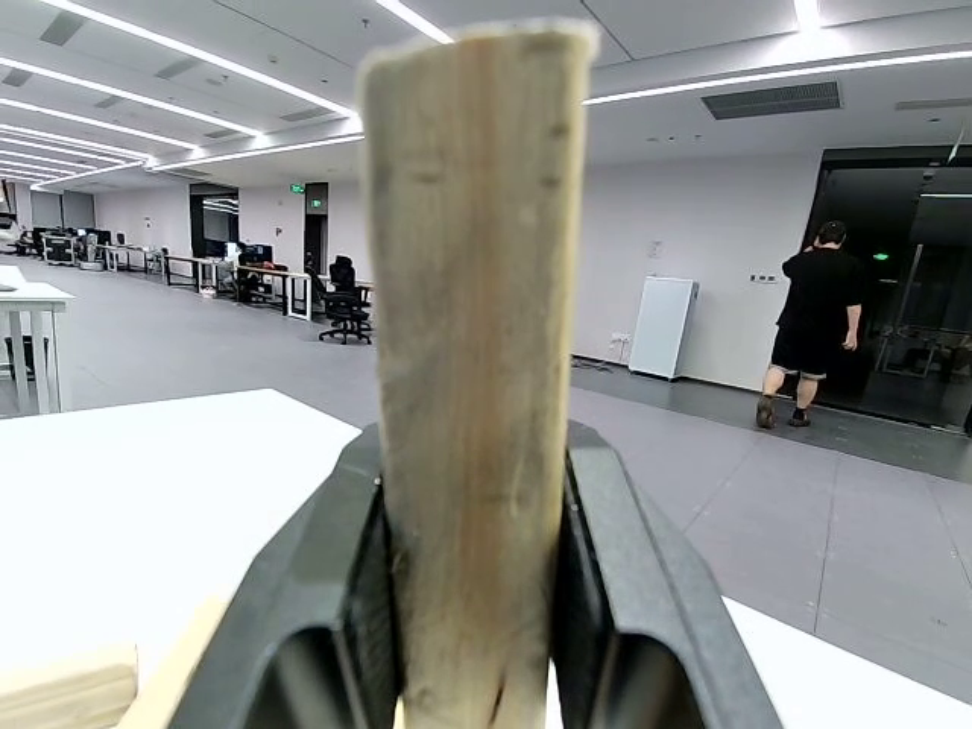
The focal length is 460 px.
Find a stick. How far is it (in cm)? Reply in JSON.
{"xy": [474, 122], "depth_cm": 4.9}
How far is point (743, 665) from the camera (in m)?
0.050
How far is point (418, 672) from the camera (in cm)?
6.9
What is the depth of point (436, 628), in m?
0.066
